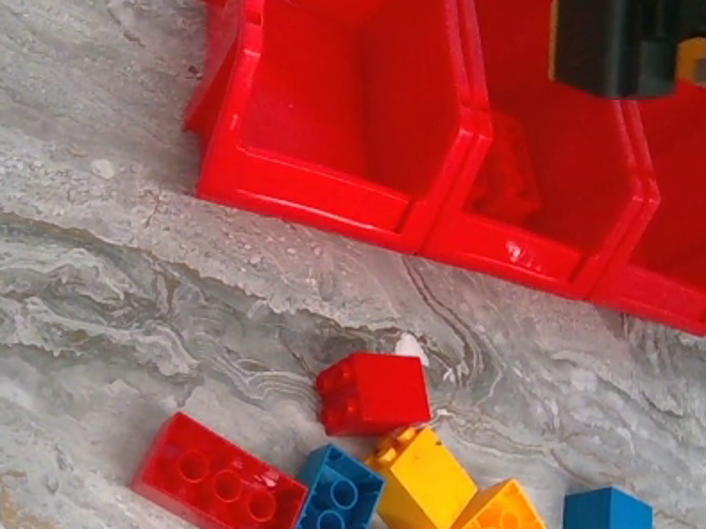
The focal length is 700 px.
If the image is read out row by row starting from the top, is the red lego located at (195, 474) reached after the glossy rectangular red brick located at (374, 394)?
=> yes
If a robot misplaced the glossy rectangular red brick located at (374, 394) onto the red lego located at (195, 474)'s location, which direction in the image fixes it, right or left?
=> right
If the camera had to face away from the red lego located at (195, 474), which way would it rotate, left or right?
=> right
